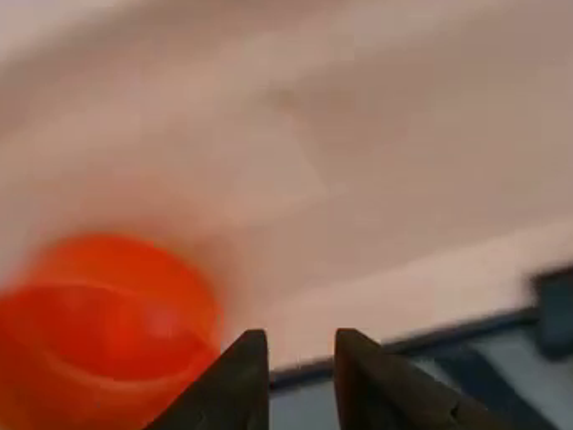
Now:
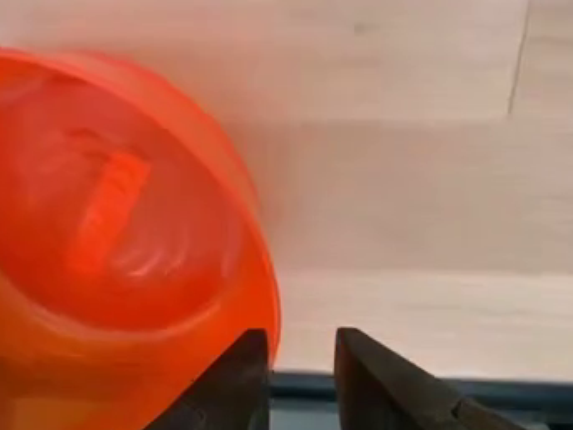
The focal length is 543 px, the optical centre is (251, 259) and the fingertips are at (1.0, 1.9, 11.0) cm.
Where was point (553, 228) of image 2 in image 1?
[396, 236]
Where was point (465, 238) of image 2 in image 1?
[348, 257]
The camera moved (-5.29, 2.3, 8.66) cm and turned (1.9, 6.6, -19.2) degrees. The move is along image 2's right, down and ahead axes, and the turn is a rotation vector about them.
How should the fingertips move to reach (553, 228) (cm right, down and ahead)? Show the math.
Match in image 1: (396, 236)
Lens distortion: small
With the camera's turn undone = (396, 236) rotated by (-1.9, -6.6, 19.2) degrees = (328, 292)
Parallax in x = 328 - 553 = -225 px
Pixels from centre = 328 - 251 = 77 px
Depth = (focal length * move right - pixels from centre * move ahead) / parallax = (543 * (-5.29) - 77 * 8.66) / (-225) = (-2872.47 - 666.82) / (-225) = -3539.29 / (-225) = 15.7 cm
Right of the camera = (x - centre x) * depth / focal length = (553 - 251) * 15.7 / 543 = 8.7 cm
Down from the camera = (y - centre y) * depth / focal length = (228 - 259) * 15.7 / 543 = -0.9 cm
From the fingertips = (right, down, depth) - fingertips = (8.7, -0.9, 15.7) - (1.0, 1.9, 11.0) = (7.7, -2.8, 4.7) cm
Between the fingers? no
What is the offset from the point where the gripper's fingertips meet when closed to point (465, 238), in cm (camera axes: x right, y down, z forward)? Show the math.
Match in image 1: (348, 257)
Lens distortion: small
With the camera's turn undone = (348, 257) rotated by (-1.9, -6.6, 19.2) degrees = (278, 296)
Parallax in x = 278 - 465 = -187 px
Pixels from centre = 278 - 251 = 27 px
Depth = (focal length * move right - pixels from centre * move ahead) / parallax = (543 * (-5.29) - 27 * 8.66) / (-187) = (-2872.47 - 233.82) / (-187) = -3106.29 / (-187) = 16.6 cm
Right of the camera = (x - centre x) * depth / focal length = (465 - 251) * 16.6 / 543 = 6.5 cm
Down from the camera = (y - centre y) * depth / focal length = (238 - 259) * 16.6 / 543 = -0.6 cm
From the fingertips = (right, down, depth) - fingertips = (6.5, -0.6, 16.6) - (1.0, 1.9, 11.0) = (5.5, -2.5, 5.6) cm
Between the fingers? no
